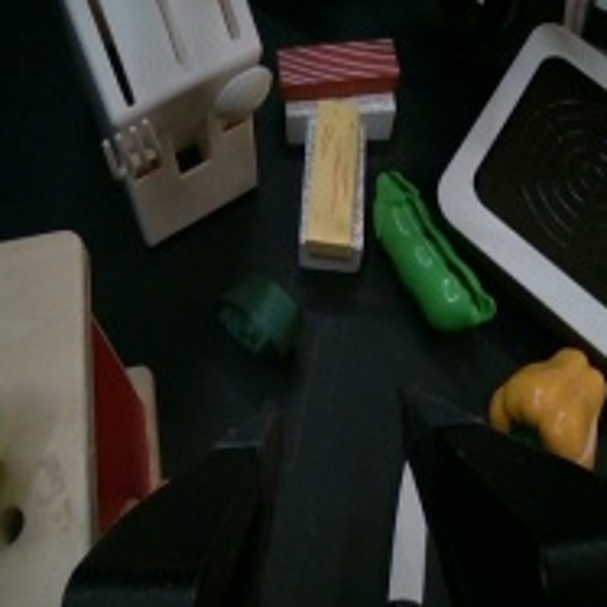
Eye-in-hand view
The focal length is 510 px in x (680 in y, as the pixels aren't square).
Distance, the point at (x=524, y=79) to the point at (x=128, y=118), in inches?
9.7 inches.
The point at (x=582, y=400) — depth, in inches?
9.5 inches.
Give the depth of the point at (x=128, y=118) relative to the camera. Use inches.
8.5 inches.
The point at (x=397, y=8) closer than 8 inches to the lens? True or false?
False.
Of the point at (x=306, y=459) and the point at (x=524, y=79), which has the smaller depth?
The point at (x=306, y=459).
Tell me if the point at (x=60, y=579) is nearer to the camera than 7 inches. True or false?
True.
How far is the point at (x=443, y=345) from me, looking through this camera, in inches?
11.5 inches.
